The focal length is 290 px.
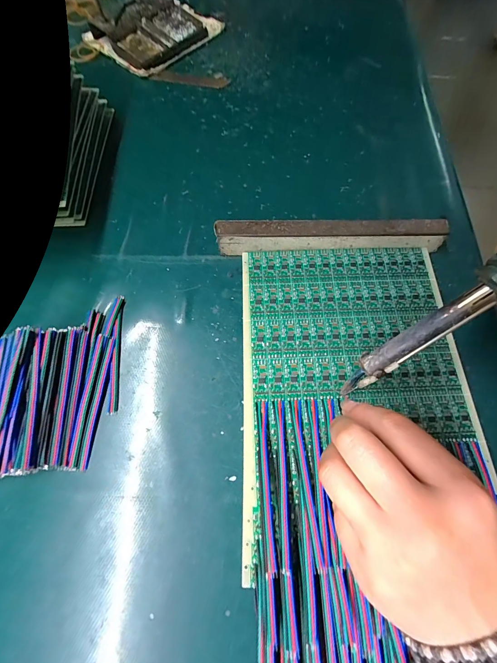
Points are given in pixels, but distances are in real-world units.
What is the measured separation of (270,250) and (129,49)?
0.345m

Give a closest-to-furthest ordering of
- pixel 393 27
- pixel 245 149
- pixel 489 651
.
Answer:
pixel 489 651
pixel 245 149
pixel 393 27

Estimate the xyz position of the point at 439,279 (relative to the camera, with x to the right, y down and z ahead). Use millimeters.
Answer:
(172, -46, 256)

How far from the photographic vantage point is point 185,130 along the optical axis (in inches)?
13.16

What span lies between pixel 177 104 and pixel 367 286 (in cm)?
31.7

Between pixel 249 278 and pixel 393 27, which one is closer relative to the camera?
pixel 249 278

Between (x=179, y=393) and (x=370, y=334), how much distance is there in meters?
0.157

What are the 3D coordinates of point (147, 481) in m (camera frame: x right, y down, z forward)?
(-0.069, 0.103, 0.206)

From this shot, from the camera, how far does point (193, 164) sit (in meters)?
0.313

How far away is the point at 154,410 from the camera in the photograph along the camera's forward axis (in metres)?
0.222

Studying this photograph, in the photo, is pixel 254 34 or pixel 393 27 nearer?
pixel 254 34

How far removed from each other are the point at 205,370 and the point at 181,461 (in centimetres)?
6.6

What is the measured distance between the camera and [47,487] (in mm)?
205

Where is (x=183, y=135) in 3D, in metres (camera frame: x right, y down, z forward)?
(-0.073, -0.222, 0.331)

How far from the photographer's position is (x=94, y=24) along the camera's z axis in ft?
1.199

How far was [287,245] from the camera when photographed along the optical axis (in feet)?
0.835

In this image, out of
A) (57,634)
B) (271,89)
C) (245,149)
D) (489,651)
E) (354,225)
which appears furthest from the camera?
(271,89)

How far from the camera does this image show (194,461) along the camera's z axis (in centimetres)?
20.8

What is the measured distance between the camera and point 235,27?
407 mm

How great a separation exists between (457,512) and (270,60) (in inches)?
19.90

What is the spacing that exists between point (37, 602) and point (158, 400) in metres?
0.133

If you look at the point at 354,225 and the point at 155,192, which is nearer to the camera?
the point at 354,225

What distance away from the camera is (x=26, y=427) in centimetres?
20.2
